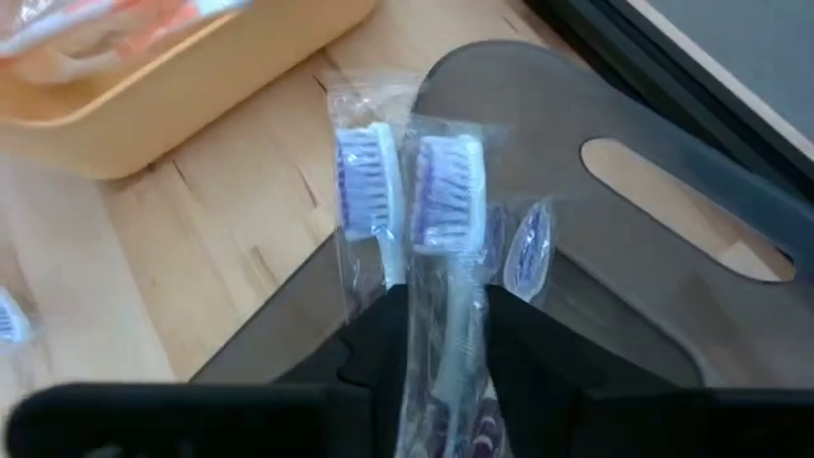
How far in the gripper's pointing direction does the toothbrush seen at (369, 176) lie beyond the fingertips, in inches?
I'd say 0.4 inches.

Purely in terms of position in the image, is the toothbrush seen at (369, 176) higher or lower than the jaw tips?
The toothbrush seen at (369, 176) is higher in the image.

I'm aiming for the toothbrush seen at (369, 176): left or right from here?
Going by the photo, left.

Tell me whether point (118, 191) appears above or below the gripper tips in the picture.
Point (118, 191) appears above the gripper tips in the picture.

